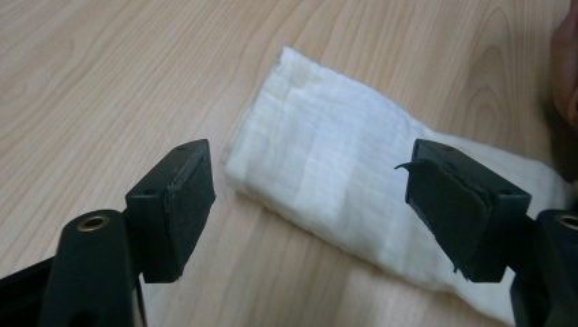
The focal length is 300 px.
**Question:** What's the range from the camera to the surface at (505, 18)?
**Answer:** Approximately 7.9 in.

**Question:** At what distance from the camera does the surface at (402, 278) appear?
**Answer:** The surface at (402, 278) sits about 5.0 in away.

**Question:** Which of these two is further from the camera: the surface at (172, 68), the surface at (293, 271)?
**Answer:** That would be the surface at (172, 68).

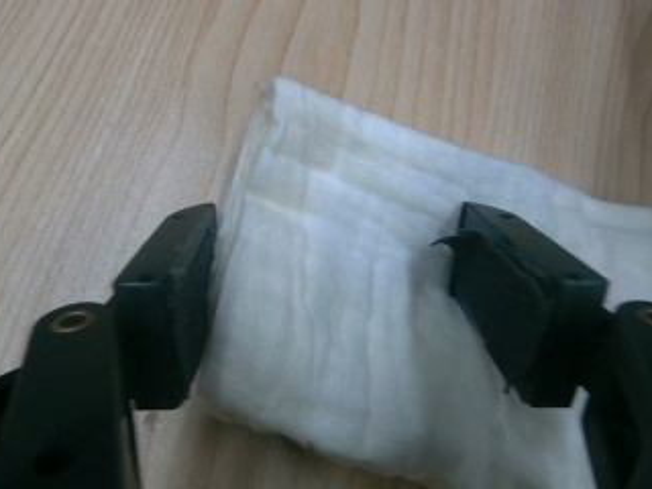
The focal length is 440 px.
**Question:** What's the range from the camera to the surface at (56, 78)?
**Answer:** Approximately 4.9 in.

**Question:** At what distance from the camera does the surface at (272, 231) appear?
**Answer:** The surface at (272, 231) sits about 3.8 in away.

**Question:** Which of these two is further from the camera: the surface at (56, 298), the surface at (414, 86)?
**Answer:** That would be the surface at (414, 86).

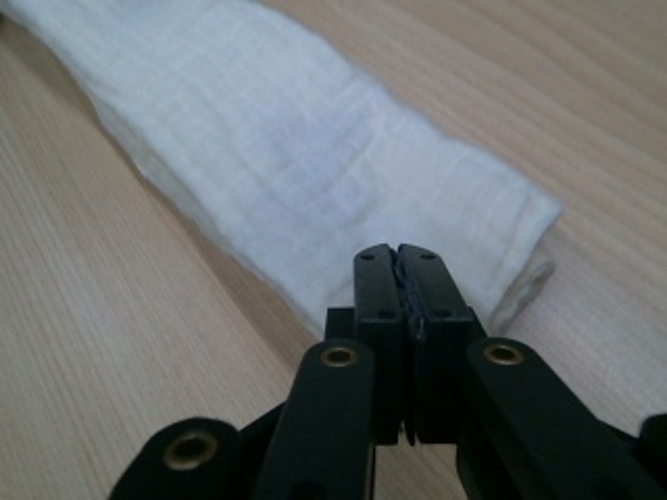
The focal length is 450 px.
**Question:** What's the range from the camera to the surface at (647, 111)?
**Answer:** Approximately 6.0 in.

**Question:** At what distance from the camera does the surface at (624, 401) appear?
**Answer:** The surface at (624, 401) sits about 4.5 in away.

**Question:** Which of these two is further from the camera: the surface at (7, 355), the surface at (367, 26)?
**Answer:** That would be the surface at (367, 26).

